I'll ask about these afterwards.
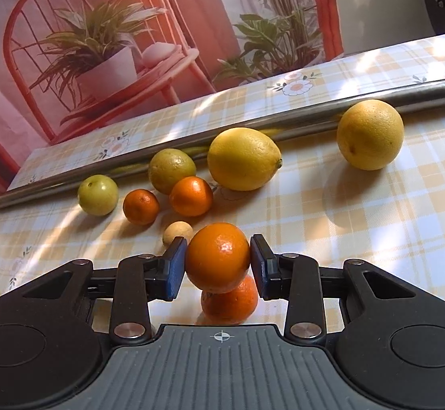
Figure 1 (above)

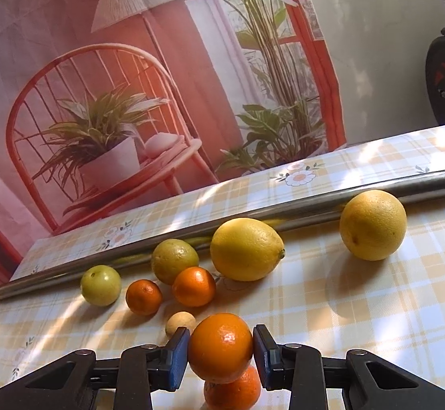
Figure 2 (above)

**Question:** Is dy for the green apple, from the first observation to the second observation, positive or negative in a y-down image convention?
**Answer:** Positive.

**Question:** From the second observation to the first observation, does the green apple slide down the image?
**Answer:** No.

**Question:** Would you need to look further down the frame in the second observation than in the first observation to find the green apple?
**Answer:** Yes.

